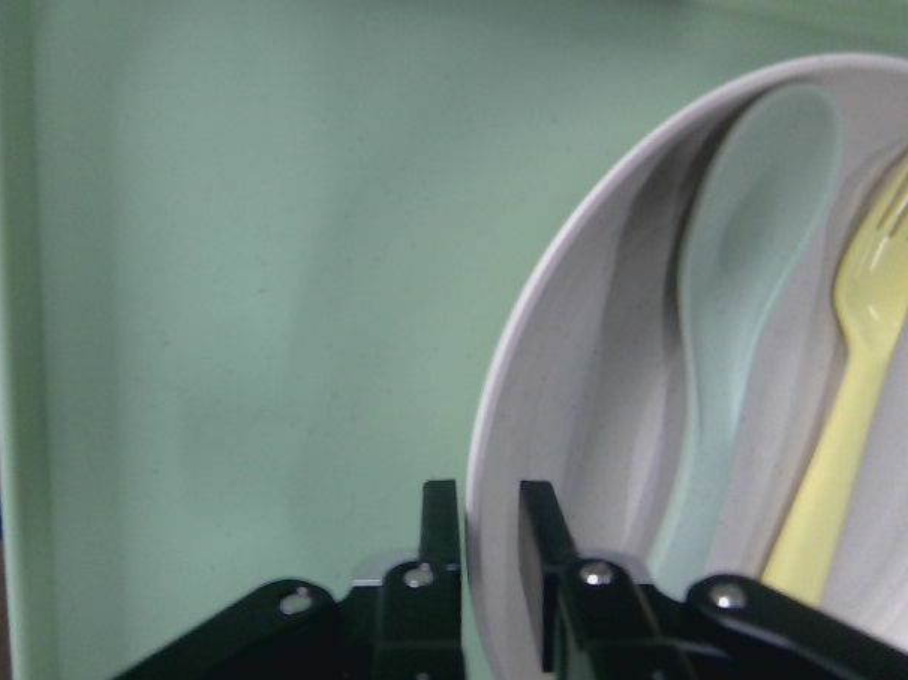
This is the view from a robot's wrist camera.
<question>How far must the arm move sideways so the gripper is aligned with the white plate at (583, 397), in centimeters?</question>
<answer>Something like 2.2 cm right.</answer>
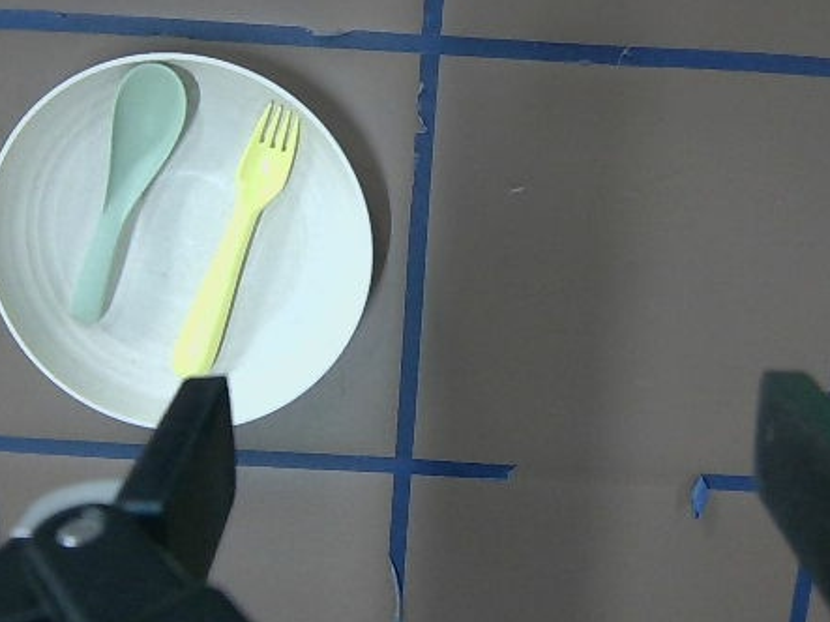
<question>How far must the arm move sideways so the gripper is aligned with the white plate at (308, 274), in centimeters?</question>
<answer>Something like 8.4 cm left.</answer>
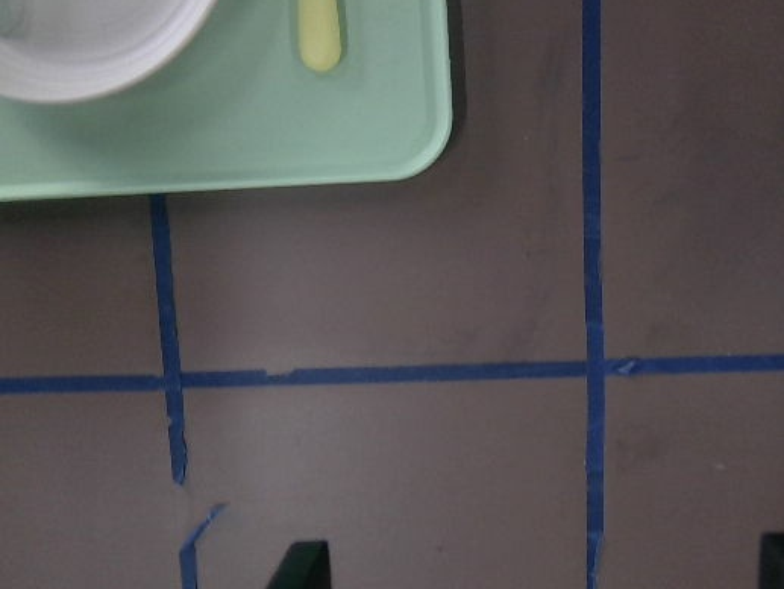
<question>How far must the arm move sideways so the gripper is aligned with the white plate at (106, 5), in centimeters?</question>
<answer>Something like 21.9 cm left.</answer>
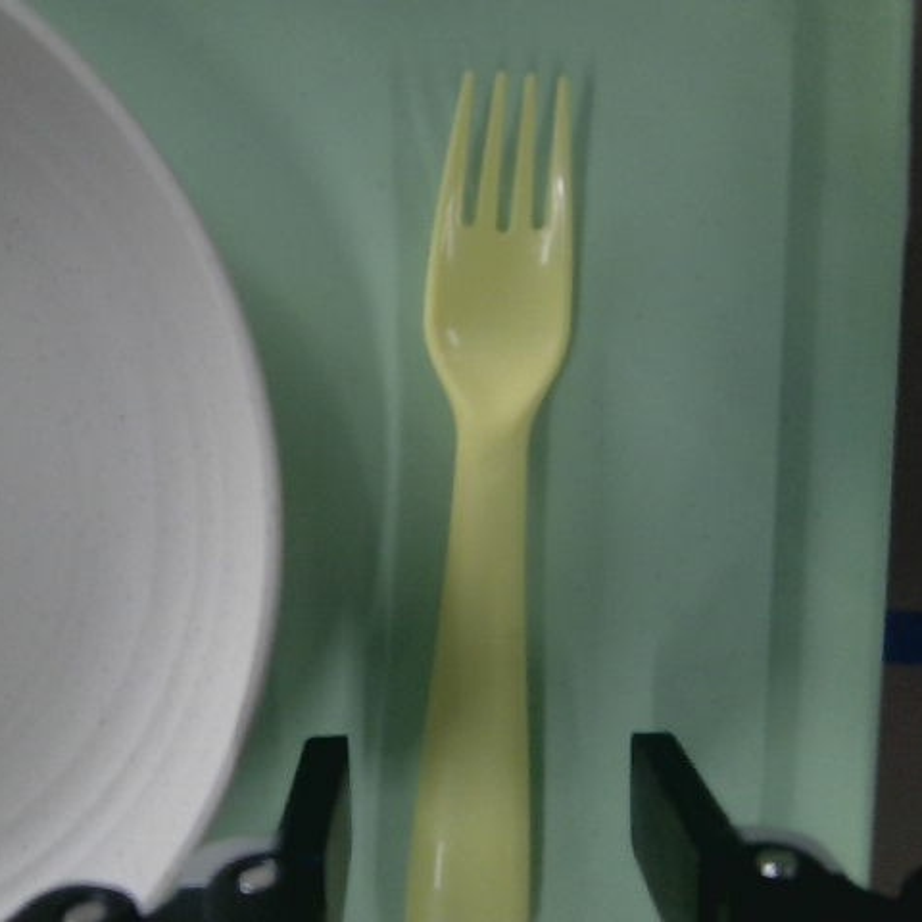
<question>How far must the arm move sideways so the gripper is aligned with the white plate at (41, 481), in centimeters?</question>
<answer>Something like 8.1 cm left.</answer>
